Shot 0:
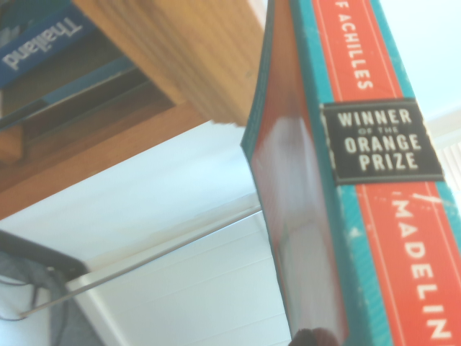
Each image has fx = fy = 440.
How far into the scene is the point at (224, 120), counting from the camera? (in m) Estimated at 0.412m.
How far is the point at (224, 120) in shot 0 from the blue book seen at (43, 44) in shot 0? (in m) Somewhere around 0.183m.
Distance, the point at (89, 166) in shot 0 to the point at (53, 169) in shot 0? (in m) Around 0.034m.
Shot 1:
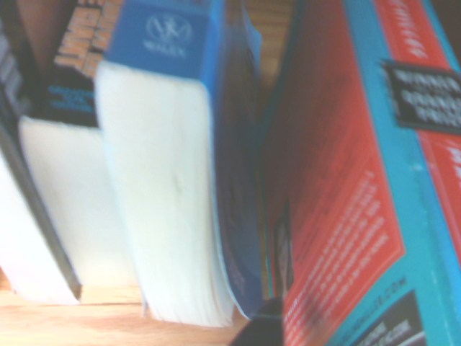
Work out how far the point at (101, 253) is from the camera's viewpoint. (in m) 0.173m, roughly.
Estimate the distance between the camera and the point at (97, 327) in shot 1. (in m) I'd estimate 0.194m.
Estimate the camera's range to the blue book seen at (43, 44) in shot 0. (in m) The depth is 0.411m.
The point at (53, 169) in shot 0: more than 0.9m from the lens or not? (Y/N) N
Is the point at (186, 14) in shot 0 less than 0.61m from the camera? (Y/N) Y
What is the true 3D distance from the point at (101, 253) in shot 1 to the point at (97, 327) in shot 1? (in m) roughly 0.043m
